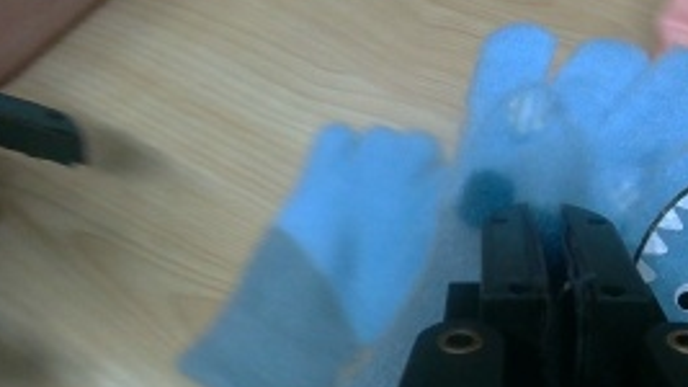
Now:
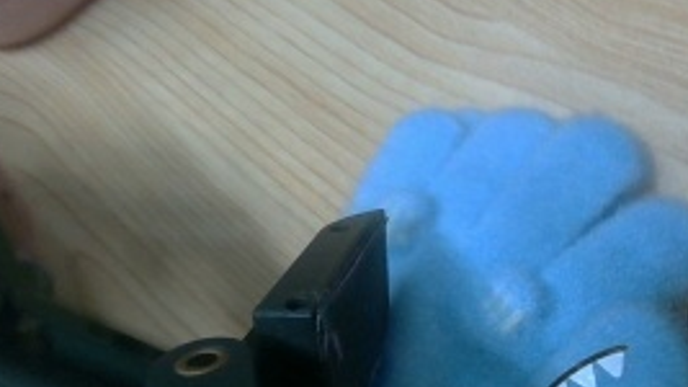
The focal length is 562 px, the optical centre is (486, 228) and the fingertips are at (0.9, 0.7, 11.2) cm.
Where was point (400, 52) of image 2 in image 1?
[289, 94]
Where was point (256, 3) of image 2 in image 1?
[178, 62]
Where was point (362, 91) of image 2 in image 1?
[269, 118]
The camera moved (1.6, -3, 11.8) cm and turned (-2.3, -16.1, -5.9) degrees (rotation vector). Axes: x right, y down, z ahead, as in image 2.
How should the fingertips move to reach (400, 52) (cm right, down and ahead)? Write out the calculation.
Same point in image 1: (289, 94)
Lens distortion: small
Without the rotation = (289, 94) rotated by (2.3, 16.1, 5.9) degrees = (468, 67)
Disparity in x = 468 - 400 = 68 px
Pixels from centre = 468 - 486 = -18 px
Depth = (focal length * move right - pixels from centre * move ahead) / disparity = (562 * 1.6 - (-18) * 11.8) / 68 = (899.2 - (-212.4)) / 68 = 1111.6 / 68 = 16.3 cm
Right of the camera = (x - centre x) * depth / focal length = (400 - 486) * 16.3 / 562 = -2.5 cm
Down from the camera = (y - centre y) * depth / focal length = (52 - 228) * 16.3 / 562 = -5.1 cm
From the fingertips = (right, down, depth) - fingertips = (-2.5, -5.1, 16.3) - (0.9, 0.7, 11.2) = (-3.4, -5.8, 5.1) cm
Is that point where the fingertips would close? no
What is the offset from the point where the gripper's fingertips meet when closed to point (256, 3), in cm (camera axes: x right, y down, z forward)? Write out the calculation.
Same point in image 1: (178, 62)
Lens distortion: small
Without the rotation = (178, 62) rotated by (2.3, 16.1, 5.9) degrees = (375, 34)
Disparity in x = 375 - 256 = 119 px
Pixels from centre = 375 - 486 = -111 px
Depth = (focal length * move right - pixels from centre * move ahead) / disparity = (562 * 1.6 - (-111) * 11.8) / 119 = (899.2 - (-1309.8)) / 119 = 2209 / 119 = 18.6 cm
Right of the camera = (x - centre x) * depth / focal length = (256 - 486) * 18.6 / 562 = -7.6 cm
Down from the camera = (y - centre y) * depth / focal length = (3 - 228) * 18.6 / 562 = -7.4 cm
From the fingertips = (right, down, depth) - fingertips = (-7.6, -7.4, 18.6) - (0.9, 0.7, 11.2) = (-8.5, -8.1, 7.4) cm
Is that point where the fingertips would close? no
